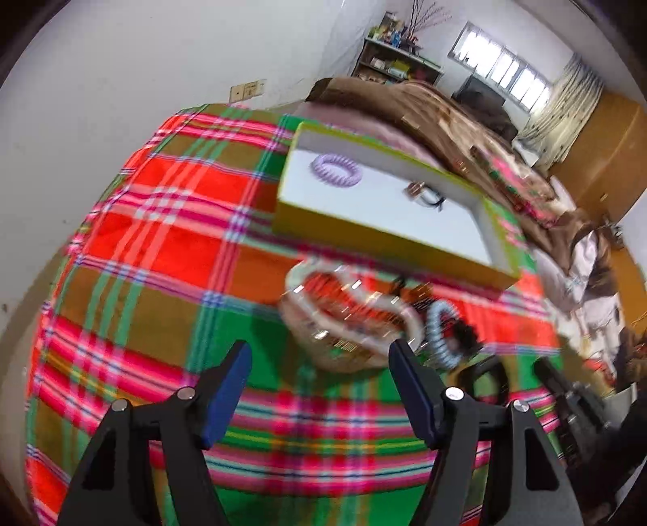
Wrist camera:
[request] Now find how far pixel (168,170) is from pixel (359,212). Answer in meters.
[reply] Around 0.192 metres.
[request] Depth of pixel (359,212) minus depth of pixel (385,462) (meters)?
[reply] Around 0.107 metres deeper.
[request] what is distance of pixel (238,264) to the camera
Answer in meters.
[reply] 0.167 metres from the camera.
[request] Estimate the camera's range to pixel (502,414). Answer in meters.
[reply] About 0.060 metres.
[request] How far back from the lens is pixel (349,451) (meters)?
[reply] It's 0.125 metres away.
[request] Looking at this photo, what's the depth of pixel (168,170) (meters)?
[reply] Close to 0.190 metres.
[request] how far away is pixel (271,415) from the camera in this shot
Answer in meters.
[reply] Around 0.126 metres.
